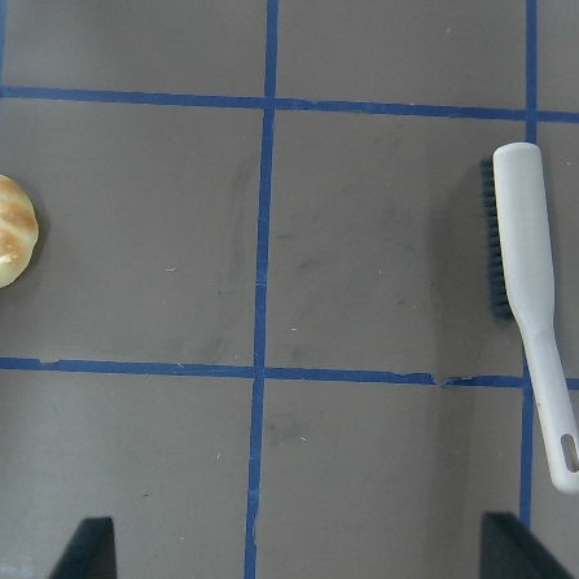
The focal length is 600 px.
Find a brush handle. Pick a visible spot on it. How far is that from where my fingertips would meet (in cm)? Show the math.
Where the fingertips would meet: at (294, 529), depth ≈ 16.0 cm
Brush handle: at (516, 162), depth ≈ 48.5 cm
Ahead = object depth - fingertip depth = 48.5 - 16.0 = 32.5 cm
Right of the fingertips ≈ 20.3 cm
Down from the fingertips ≈ -17.9 cm
Distance = √(ahead² + right² + down²) = √(32.5² + 20.3² + (-17.9)²) = 42.3 cm
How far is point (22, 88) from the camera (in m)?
0.530
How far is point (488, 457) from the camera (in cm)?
52.8
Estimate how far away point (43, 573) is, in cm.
51.4
